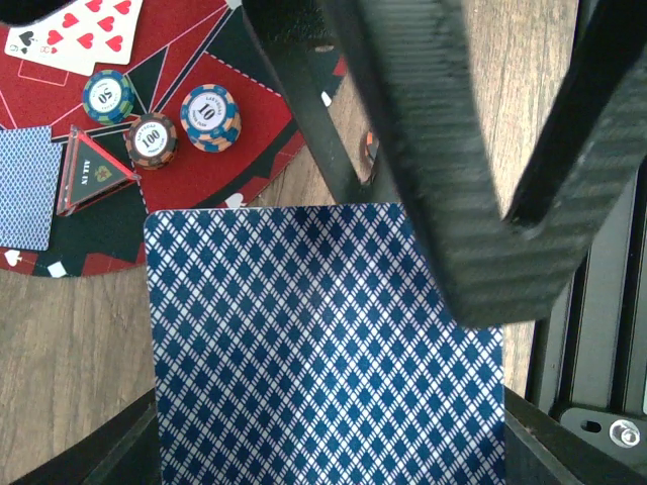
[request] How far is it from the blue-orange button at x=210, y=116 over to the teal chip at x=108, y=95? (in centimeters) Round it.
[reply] 9
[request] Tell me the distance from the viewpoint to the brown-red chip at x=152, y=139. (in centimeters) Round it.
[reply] 29
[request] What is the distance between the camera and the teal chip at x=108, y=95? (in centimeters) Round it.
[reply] 29
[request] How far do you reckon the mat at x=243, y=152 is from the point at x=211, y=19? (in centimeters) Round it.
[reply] 11
